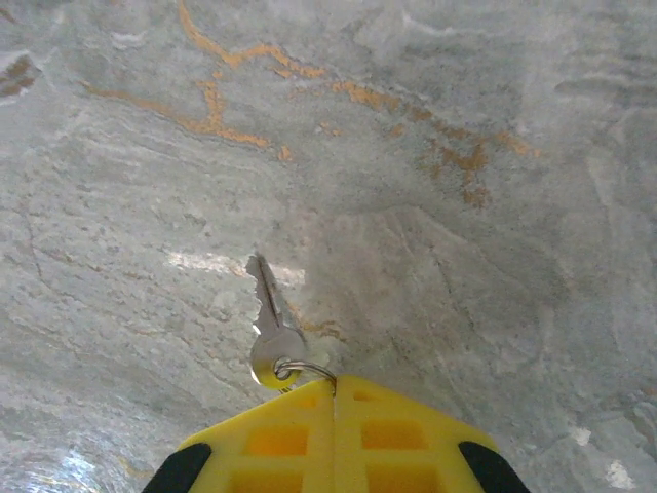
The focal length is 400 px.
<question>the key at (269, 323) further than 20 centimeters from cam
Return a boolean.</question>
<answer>false</answer>
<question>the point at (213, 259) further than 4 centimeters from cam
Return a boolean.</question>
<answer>true</answer>
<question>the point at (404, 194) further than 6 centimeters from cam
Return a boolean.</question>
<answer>true</answer>
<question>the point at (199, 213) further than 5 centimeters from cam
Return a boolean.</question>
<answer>true</answer>
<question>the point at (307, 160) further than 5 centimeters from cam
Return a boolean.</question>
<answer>true</answer>
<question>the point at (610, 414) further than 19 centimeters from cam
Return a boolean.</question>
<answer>false</answer>
